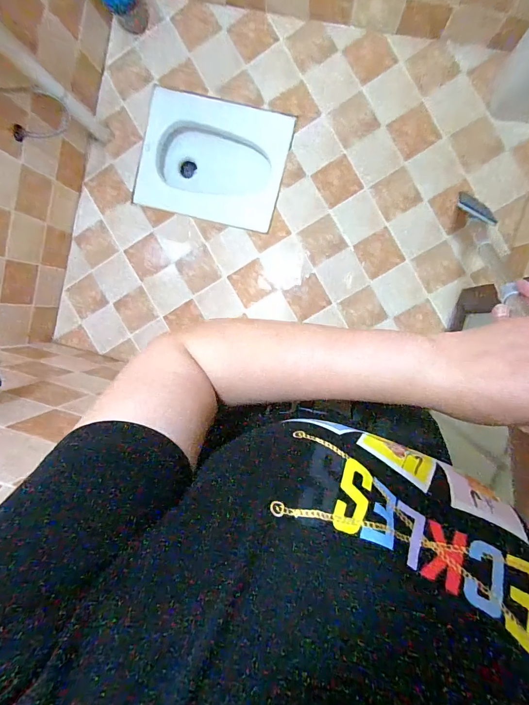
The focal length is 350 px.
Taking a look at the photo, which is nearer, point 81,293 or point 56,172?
point 56,172

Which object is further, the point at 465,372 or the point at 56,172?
the point at 56,172

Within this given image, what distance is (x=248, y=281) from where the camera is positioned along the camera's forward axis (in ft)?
4.57

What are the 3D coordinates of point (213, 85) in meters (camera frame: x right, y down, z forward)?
(-0.188, -0.992, 1.307)

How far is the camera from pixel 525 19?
3.209ft

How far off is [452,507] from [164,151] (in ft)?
5.23

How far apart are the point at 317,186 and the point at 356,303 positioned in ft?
1.48

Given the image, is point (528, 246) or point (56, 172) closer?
point (528, 246)

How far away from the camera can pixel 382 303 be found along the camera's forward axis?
1.31 meters

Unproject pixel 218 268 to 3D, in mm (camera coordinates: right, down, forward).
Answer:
(-183, -337, 1410)

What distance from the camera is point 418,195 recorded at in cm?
120.2

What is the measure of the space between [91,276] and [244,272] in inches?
24.15

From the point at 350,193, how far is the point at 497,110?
0.51 metres

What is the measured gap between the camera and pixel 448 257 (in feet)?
4.11

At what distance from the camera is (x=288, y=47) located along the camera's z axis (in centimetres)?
121.1

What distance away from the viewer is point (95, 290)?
1436 mm

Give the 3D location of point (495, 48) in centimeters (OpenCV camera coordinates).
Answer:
(69.7, -91.8, 106.4)

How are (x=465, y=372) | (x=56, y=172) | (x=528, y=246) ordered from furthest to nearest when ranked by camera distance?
(x=56, y=172) → (x=528, y=246) → (x=465, y=372)

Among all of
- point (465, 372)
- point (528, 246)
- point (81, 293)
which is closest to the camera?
point (465, 372)

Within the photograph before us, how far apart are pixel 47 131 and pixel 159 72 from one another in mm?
479

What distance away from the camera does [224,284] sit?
1.41 meters

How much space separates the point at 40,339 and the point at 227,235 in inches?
33.73

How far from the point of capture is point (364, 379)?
26.2cm
